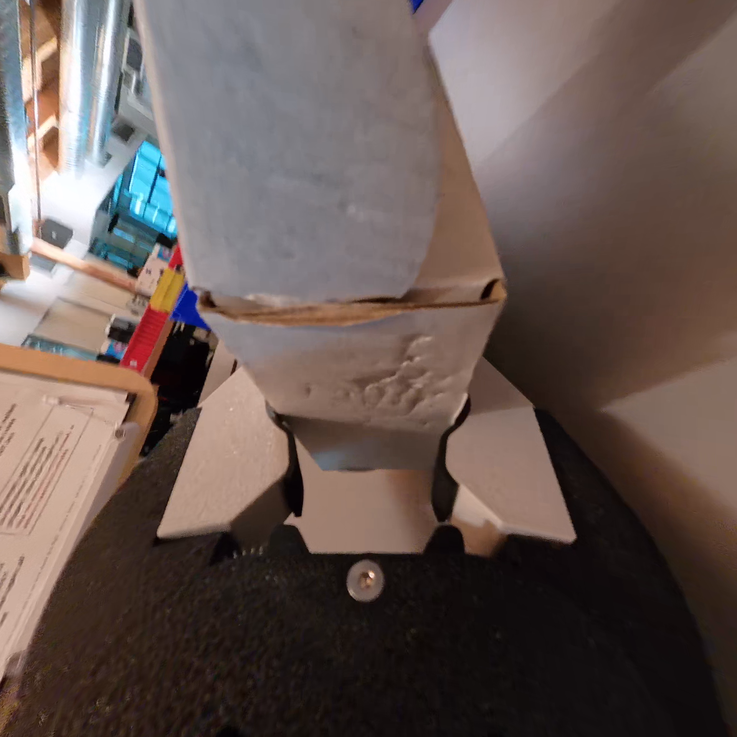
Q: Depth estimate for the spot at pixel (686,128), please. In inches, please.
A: Looks like 4.5 inches.
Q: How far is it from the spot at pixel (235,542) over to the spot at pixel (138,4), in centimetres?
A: It's about 8.1 centimetres.
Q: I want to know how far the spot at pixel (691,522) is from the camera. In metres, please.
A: Maybe 0.081 metres.
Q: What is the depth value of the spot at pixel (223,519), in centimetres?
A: Around 6.2 centimetres.
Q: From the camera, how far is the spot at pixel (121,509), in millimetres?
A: Somewhere near 64 millimetres.
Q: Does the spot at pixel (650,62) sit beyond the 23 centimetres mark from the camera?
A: Nope
